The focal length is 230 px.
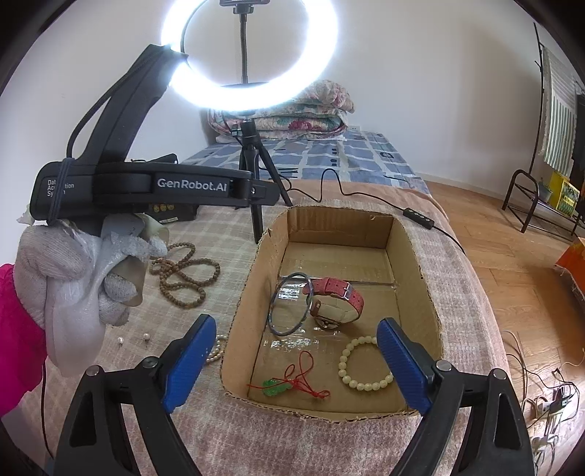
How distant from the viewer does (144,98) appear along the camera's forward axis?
0.077 metres

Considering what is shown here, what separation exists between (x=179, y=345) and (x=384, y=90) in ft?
5.538

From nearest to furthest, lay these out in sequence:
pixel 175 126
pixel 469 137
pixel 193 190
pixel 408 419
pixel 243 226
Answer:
1. pixel 193 190
2. pixel 408 419
3. pixel 243 226
4. pixel 175 126
5. pixel 469 137

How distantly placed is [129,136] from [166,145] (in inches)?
37.73

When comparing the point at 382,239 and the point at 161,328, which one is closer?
the point at 161,328

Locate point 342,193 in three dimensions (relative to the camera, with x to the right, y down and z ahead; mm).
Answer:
(112, -140, 497)

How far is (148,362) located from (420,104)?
177.9cm

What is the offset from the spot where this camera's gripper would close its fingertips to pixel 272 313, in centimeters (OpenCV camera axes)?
(-2.6, 3.2, 12.5)

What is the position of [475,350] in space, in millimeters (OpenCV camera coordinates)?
(220, 116, 188)

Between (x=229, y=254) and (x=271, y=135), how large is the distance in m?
0.932

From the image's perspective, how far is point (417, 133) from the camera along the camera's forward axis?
126.9cm

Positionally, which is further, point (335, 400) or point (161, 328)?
point (161, 328)

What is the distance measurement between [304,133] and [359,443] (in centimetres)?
117.4

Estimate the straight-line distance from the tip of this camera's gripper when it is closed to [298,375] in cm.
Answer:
10.2

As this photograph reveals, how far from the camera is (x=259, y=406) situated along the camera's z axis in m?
0.124

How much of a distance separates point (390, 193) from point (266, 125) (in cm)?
80.6

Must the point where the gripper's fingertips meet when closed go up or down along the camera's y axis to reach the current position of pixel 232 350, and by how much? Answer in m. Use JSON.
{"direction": "down", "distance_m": 0.041}

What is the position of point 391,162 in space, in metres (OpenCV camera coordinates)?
(0.383, -0.361, 0.777)

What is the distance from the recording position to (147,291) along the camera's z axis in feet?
0.940

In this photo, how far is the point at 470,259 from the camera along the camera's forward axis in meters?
0.789

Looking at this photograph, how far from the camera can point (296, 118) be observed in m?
0.980

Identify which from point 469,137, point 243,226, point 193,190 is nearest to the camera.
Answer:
point 193,190

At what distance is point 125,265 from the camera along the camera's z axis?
3.98 inches

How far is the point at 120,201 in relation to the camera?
7.7 centimetres

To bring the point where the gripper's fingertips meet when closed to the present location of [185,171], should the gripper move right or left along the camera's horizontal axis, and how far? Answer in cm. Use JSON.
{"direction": "left", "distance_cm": 5.2}

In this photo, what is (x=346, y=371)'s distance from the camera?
0.627 feet

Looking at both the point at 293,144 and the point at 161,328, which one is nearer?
the point at 161,328
